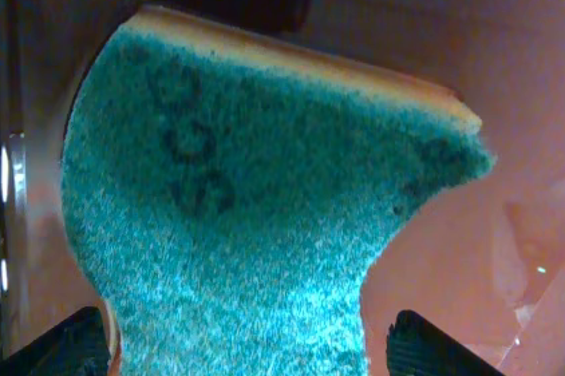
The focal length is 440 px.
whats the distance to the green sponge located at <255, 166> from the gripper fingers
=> 43 millimeters.
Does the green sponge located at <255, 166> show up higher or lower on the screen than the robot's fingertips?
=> Higher.
